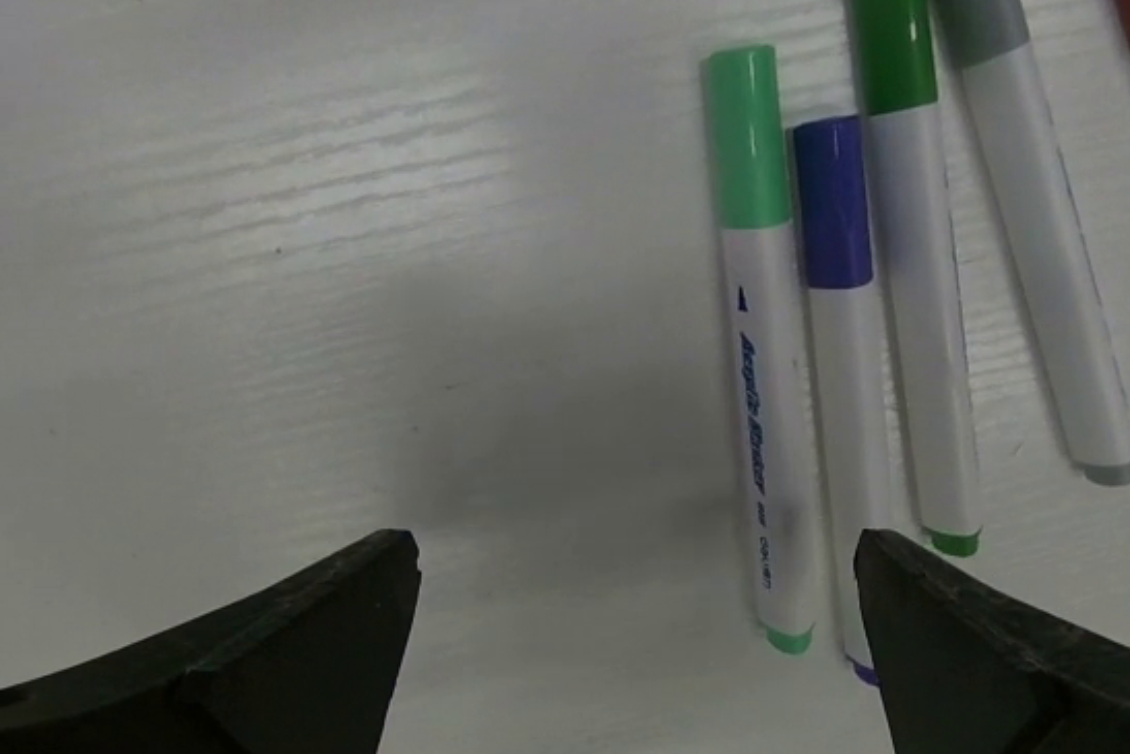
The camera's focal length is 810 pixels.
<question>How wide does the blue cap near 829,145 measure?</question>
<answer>12 millimeters</answer>
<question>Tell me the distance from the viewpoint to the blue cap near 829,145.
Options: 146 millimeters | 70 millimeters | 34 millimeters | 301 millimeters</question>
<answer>146 millimeters</answer>
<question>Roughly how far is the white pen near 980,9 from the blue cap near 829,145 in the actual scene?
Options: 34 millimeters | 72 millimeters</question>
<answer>34 millimeters</answer>
